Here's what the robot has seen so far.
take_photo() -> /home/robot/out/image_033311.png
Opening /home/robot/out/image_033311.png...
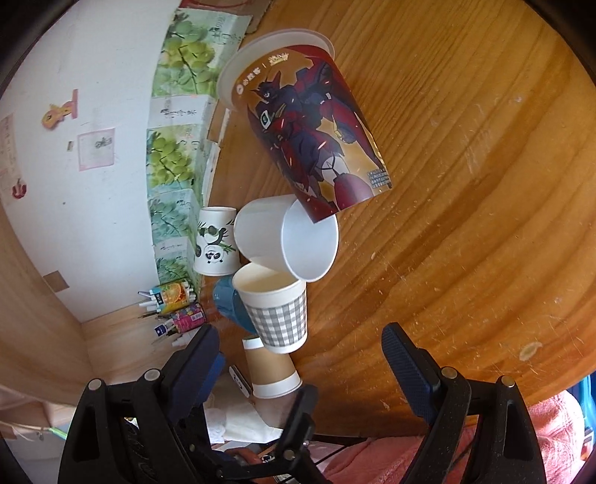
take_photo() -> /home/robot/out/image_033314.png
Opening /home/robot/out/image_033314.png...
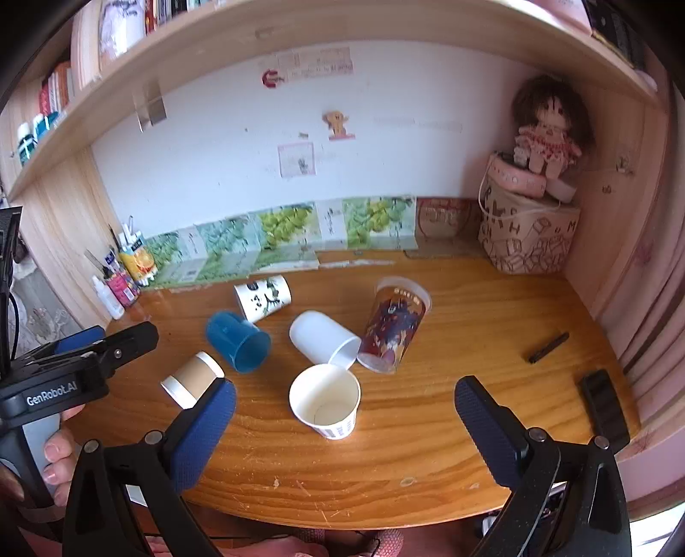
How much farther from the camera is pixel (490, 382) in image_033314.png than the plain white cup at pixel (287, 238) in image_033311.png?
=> 16.7 cm
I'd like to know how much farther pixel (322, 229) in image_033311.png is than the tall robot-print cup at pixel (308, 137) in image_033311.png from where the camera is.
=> 7.7 cm
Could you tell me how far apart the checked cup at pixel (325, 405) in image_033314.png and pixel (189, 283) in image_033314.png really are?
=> 45.5 cm
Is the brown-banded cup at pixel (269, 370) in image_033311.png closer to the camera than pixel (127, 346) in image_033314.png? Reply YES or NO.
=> NO
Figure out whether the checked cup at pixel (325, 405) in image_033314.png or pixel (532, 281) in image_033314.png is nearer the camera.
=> the checked cup at pixel (325, 405) in image_033314.png
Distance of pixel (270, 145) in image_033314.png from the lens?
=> 43.2 cm
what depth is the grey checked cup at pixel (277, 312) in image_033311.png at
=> 19.5 cm
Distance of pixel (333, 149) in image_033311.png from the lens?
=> 10.2 cm
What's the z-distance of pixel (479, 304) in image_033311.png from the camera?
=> 11.2 cm
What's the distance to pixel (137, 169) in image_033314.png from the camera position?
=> 42.1 cm
